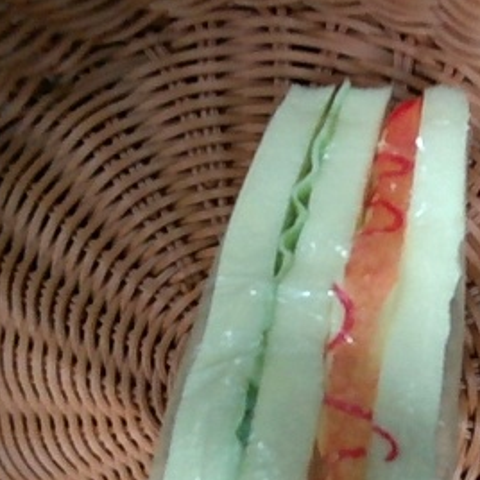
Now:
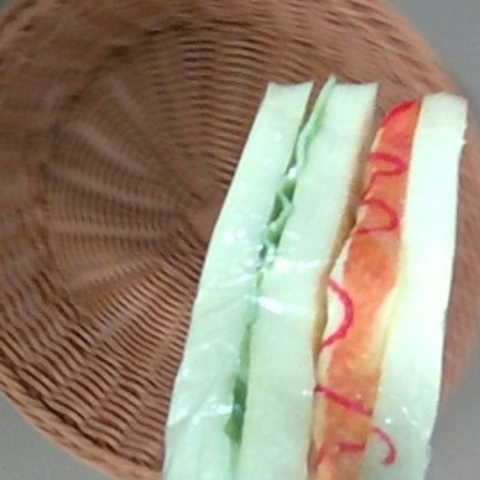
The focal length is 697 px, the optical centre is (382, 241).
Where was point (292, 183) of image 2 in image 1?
moved
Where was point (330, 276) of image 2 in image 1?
moved
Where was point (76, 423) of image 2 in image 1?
out of view
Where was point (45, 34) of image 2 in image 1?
out of view
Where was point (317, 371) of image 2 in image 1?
moved
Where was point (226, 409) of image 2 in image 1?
moved
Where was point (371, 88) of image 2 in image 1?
moved
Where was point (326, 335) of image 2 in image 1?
moved
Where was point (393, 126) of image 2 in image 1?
moved
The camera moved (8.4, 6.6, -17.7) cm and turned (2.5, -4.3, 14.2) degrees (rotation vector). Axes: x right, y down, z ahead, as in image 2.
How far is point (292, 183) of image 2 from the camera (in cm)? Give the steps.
Same point in image 1: it moved, so can't triangulate
Depth by eye ≈ 14.4 cm
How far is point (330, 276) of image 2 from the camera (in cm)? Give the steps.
Same point in image 1: it moved, so can't triangulate
Depth by eye ≈ 13.1 cm
